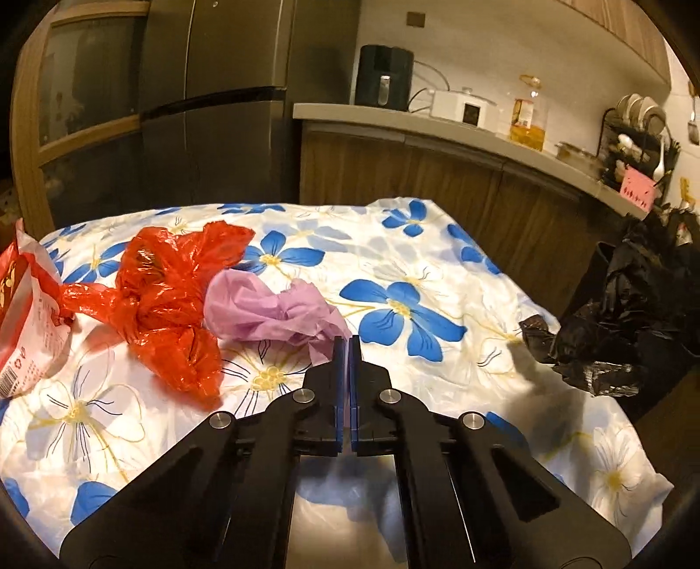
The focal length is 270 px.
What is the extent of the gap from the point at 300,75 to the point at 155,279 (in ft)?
2.690

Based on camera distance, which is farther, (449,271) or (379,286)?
(449,271)

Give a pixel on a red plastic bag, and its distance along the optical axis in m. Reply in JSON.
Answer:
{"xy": [166, 302], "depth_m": 0.114}

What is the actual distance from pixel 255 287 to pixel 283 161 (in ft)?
2.328

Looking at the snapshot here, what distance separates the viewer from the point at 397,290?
0.738 ft

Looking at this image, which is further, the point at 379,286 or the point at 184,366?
the point at 379,286

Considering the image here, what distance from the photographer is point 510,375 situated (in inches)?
6.02

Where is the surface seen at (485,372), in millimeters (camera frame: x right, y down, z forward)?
(94, 63, 154)

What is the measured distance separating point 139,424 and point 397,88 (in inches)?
44.57

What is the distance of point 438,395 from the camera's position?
13.3 cm

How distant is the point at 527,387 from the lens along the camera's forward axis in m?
0.142

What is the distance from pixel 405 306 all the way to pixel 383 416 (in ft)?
0.449

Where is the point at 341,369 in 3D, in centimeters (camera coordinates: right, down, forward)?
(-0.2, 3.5, 9.7)

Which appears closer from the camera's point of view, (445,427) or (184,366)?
(445,427)

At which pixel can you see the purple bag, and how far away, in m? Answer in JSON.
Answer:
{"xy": [271, 313], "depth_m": 0.135}

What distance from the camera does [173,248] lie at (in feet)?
0.409

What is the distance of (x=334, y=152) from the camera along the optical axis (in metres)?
0.742

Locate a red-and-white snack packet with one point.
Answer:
[26, 324]

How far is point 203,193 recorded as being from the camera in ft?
2.623

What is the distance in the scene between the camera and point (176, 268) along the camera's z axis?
0.124 meters
